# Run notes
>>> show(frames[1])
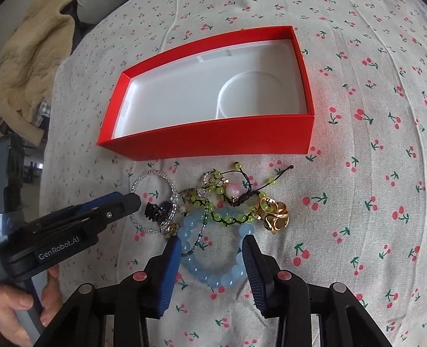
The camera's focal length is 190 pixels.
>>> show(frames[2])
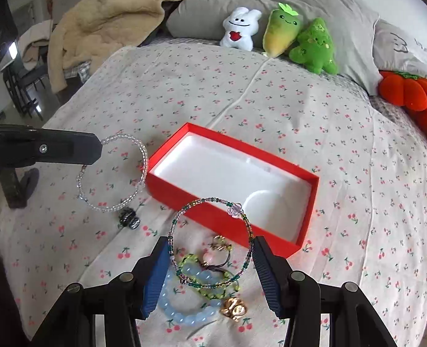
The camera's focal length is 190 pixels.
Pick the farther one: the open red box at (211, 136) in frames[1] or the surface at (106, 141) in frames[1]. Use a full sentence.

Between the open red box at (211, 136) in frames[1] and the surface at (106, 141) in frames[1], the more distant from the lens is the surface at (106, 141) in frames[1].

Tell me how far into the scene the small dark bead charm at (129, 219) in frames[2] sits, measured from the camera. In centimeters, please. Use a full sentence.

Along the camera's viewing axis, the small dark bead charm at (129, 219) in frames[2] is 20.4 centimetres out.

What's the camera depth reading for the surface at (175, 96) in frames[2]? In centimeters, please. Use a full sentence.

The depth of the surface at (175, 96) in frames[2] is 36.2 centimetres.

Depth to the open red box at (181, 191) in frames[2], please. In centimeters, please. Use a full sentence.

The open red box at (181, 191) in frames[2] lies at roughly 17.8 centimetres from the camera.

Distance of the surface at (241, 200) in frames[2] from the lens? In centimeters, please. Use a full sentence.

Along the camera's viewing axis, the surface at (241, 200) in frames[2] is 19.7 centimetres out.

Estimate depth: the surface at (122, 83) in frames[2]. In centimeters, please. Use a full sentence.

Looking through the camera, the surface at (122, 83) in frames[2] is about 45.6 centimetres away.

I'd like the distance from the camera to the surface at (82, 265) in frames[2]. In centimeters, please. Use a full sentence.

The surface at (82, 265) in frames[2] has a depth from the camera of 16.6 centimetres.

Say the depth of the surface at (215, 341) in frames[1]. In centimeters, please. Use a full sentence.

The camera's distance to the surface at (215, 341) in frames[1] comes out to 11.7 centimetres.

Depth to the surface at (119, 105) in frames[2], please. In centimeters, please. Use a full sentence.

The distance between the lens and the surface at (119, 105) in frames[2] is 36.8 centimetres.

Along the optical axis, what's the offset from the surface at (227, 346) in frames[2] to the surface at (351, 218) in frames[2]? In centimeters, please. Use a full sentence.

Along the viewing axis, the surface at (351, 218) in frames[2] lies beyond the surface at (227, 346) in frames[2] by 8.7 centimetres.

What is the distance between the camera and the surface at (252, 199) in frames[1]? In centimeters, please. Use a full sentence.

The surface at (252, 199) in frames[1] lies at roughly 14.5 centimetres from the camera.

